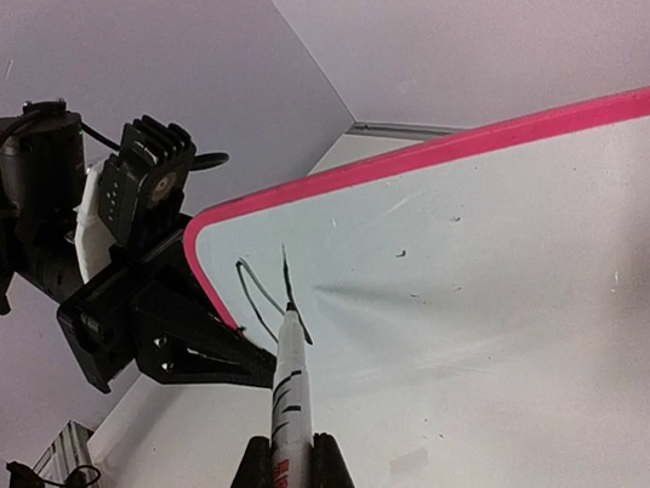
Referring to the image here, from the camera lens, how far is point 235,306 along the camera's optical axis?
0.600ft

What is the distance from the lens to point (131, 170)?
5.76 inches

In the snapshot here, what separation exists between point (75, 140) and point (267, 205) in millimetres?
148

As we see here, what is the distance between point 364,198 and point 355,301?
1.65 inches

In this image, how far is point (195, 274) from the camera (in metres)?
0.18

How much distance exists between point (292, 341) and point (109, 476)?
56.8 centimetres

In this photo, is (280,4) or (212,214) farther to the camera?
(280,4)

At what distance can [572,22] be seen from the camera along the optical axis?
334 millimetres

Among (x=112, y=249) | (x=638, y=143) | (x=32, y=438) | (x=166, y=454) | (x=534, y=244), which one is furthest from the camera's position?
(x=32, y=438)

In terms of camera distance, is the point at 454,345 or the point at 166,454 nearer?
the point at 454,345

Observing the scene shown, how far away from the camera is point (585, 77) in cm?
37.3

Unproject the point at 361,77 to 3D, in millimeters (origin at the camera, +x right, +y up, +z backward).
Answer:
(65, 278, -660)

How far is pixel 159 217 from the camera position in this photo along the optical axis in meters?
0.18

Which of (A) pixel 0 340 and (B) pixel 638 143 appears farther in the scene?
(A) pixel 0 340

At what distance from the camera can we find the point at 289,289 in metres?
0.16

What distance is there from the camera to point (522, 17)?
0.38 metres

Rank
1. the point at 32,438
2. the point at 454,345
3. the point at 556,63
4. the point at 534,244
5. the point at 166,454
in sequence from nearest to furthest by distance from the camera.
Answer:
the point at 534,244 < the point at 454,345 < the point at 556,63 < the point at 166,454 < the point at 32,438

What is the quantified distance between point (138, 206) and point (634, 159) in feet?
0.56

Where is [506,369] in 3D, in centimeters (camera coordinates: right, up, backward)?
(6.5, -4.4, -13.6)

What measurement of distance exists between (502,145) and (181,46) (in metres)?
0.60

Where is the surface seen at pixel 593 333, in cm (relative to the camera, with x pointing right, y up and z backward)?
(8.6, -2.8, -11.3)

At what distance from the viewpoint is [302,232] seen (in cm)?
14.2

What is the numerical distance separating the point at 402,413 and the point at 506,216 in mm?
109
